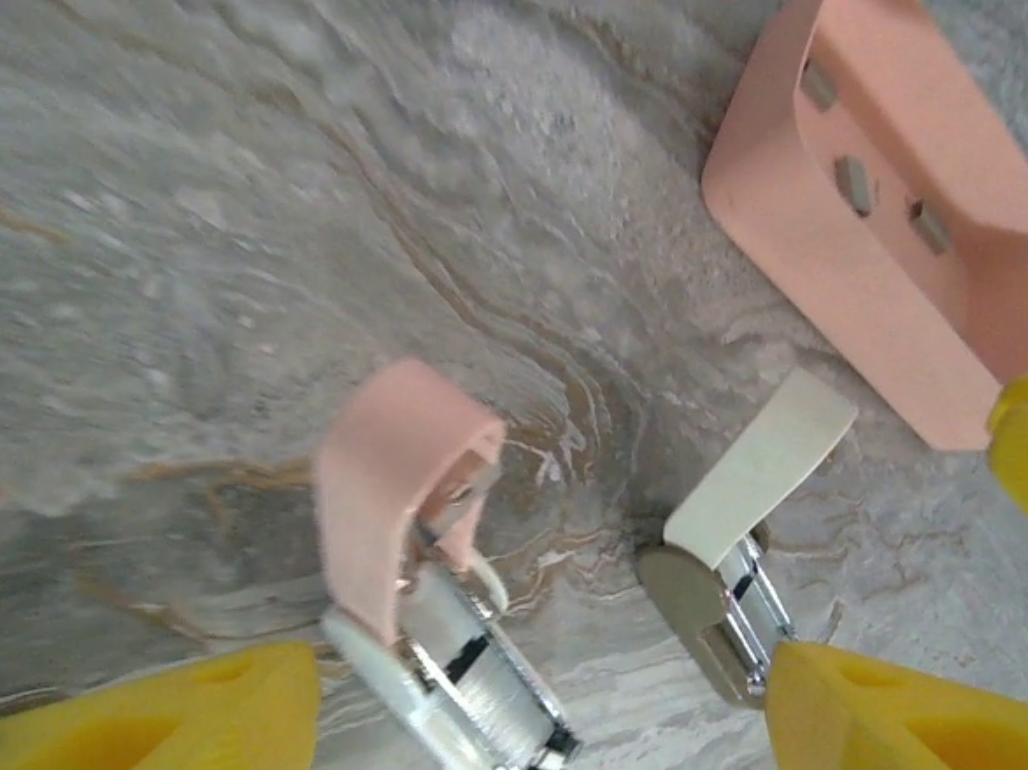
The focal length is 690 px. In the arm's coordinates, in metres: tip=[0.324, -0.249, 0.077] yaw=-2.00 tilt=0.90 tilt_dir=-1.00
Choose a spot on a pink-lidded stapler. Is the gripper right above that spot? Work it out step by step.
Pink-lidded stapler: at (439, 598)
Spot straight below the gripper: (414, 663)
Error right in the image ≈ 0.006 m
Error up in the image ≈ 0.011 m
Image right, in the arm's axes = (cos(yaw), sin(yaw)) = (cos(-2.00), sin(-2.00)) = (-0.416, -0.909)
Image up, in the arm's axes = (-sin(yaw), cos(yaw)) = (0.909, -0.416)
Move = error right * image right + error up * image up = 0.006 * (-0.416, -0.909) + 0.011 * (0.909, -0.416) = (0.008, -0.010) m
Goal = tip + move = (0.324, -0.249) + (0.008, -0.010) = (0.332, -0.259) m
Length of the move = sqrt(0.008^2 + (-0.010)^2) = 0.013 m
Lined up (within 0.02 m)? 0.013 < 0.02, so yes
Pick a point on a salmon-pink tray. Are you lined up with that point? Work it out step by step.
Salmon-pink tray: at (841, 299)
Spot straight below the gripper: (414, 663)
Error right in the image ≈ 0.153 m
Error up in the image ≈ 0.113 m
Image right, in the arm's axes = (cos(yaw), sin(yaw)) = (cos(-2.00), sin(-2.00)) = (-0.416, -0.909)
Image up, in the arm's axes = (-sin(yaw), cos(yaw)) = (0.909, -0.416)
Move = error right * image right + error up * image up = 0.153 * (-0.416, -0.909) + 0.113 * (0.909, -0.416) = (0.039, -0.186) m
Goal = tip + move = (0.324, -0.249) + (0.039, -0.186) = (0.363, -0.435) m
Length of the move = sqrt(0.039^2 + (-0.186)^2) = 0.190 m
Lined up (within 0.02 m)? 0.190 >= 0.02, so no
